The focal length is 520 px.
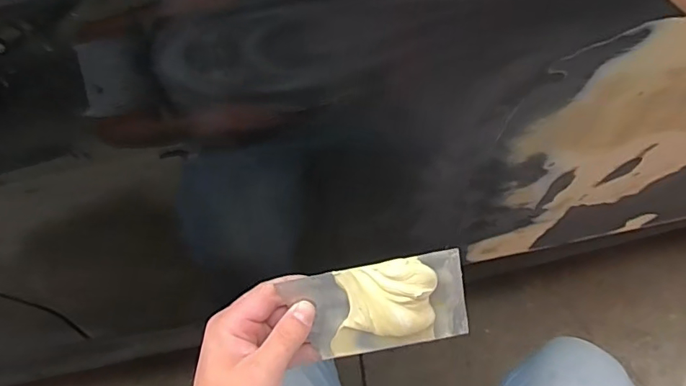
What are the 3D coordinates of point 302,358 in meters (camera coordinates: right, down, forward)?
(-0.031, 0.127, 0.398)

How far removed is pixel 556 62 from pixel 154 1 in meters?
0.268

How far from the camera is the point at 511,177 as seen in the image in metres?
0.517

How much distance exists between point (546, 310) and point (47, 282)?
87.3 cm

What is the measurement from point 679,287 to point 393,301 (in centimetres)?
99.8

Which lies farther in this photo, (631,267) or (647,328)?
(631,267)

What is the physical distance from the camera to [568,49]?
361 millimetres

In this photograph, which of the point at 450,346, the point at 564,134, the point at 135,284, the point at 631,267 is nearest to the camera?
the point at 564,134

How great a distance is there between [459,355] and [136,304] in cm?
58.9

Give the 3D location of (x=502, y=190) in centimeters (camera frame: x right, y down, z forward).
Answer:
(16.8, -0.3, 54.4)

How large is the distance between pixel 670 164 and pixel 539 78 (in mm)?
306

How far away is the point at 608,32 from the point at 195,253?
0.638 m

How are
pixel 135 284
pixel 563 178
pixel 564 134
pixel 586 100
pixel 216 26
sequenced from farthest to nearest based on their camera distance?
pixel 135 284, pixel 563 178, pixel 564 134, pixel 586 100, pixel 216 26

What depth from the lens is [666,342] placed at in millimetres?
1005

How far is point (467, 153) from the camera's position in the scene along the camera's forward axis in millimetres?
453

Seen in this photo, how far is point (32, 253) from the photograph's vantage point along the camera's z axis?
581 millimetres

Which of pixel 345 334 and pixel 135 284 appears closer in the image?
pixel 345 334

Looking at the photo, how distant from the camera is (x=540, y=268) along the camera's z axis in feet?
3.587

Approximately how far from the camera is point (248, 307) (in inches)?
14.40

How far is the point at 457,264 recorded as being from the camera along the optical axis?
36.6 cm

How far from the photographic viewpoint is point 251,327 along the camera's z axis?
365 millimetres

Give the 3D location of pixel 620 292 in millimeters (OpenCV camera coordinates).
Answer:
(581, 209, 1083)
